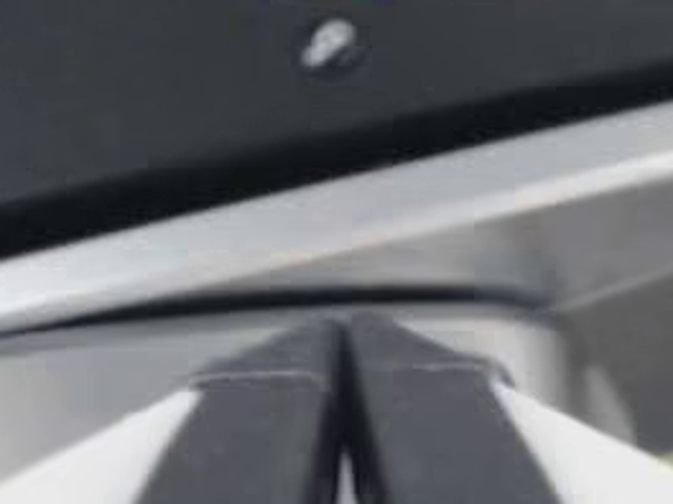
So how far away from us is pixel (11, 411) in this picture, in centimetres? 23.3
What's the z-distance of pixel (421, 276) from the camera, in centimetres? 24.2
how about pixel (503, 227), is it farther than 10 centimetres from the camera yes
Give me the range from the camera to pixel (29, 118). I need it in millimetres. 247
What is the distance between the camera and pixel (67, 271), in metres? 0.237
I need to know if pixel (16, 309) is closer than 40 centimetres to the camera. yes
